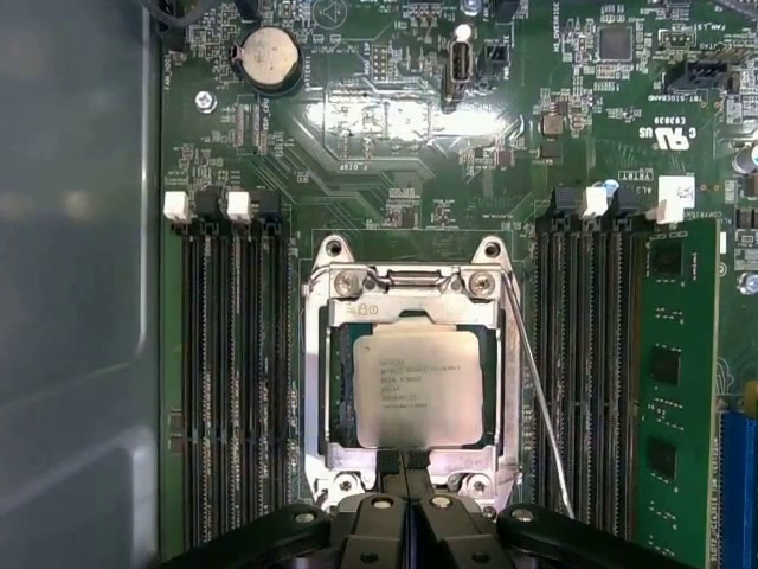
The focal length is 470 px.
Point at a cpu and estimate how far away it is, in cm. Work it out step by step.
Position in the image: (417, 384)
Edge pixels: (353, 386), (482, 386)
Apparent size = 482 − 353 = 129 px
Real size ≈ 4.4 cm
Distance from the camera = focal length × real size ÷ apparent size = 470 × 4.4 ÷ 129 = 16.0 cm
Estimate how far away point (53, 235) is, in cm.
11.7
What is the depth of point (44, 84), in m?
0.11
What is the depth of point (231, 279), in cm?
16.5
